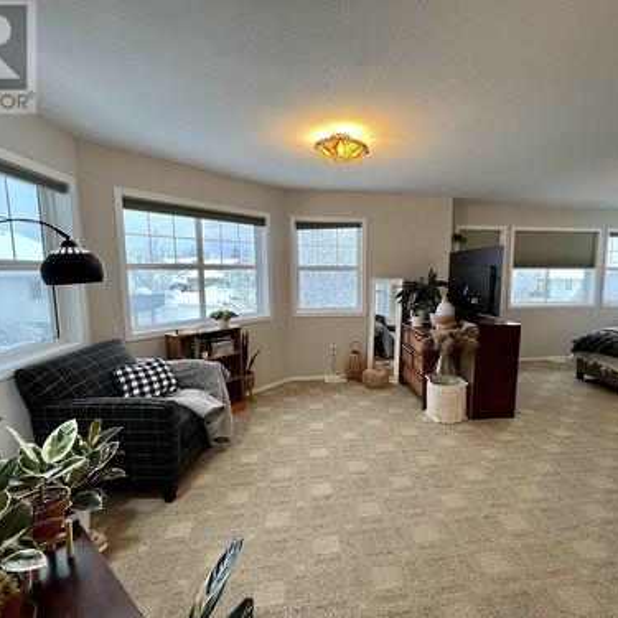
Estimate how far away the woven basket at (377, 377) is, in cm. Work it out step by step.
Opposite edges: (361, 378), (390, 378)
True size ~ 34.6 cm
Size in the image = 390 - 361 = 29 px
Focal length ~ 340 px
Depth = focal length * true size / size in the image = 340 * 34.6 / 29 = 405.7 cm
